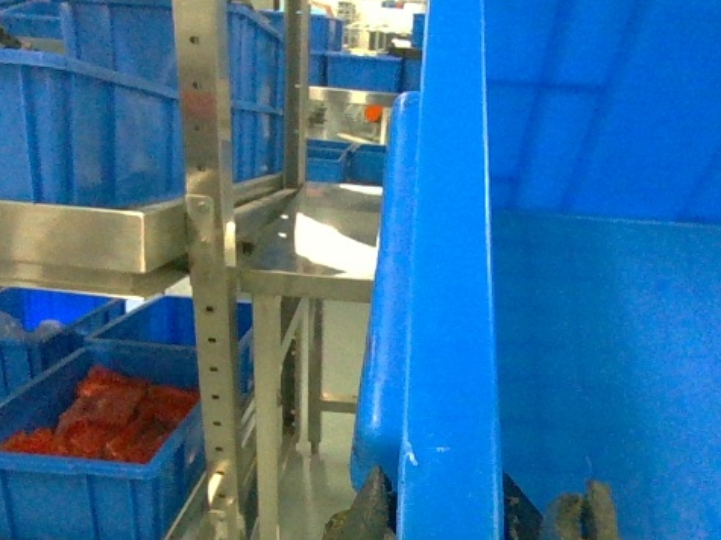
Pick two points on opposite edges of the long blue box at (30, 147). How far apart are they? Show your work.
True size ≈ 16.1 cm
Edges: (26, 201), (38, 53)
Apparent size = √((38 − 26)² + (201 − 53)²) = 148 px
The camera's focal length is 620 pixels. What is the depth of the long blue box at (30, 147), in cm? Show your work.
Distance = focal length × true size ÷ apparent size = 620 × 16.1 ÷ 148 = 67.4 cm
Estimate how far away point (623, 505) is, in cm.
24.4
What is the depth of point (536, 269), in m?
0.307
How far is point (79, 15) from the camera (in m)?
1.120
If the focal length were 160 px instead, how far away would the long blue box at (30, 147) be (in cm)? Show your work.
Distance = focal length × true size ÷ apparent size = 160 × 16.1 ÷ 148 = 17.4 cm
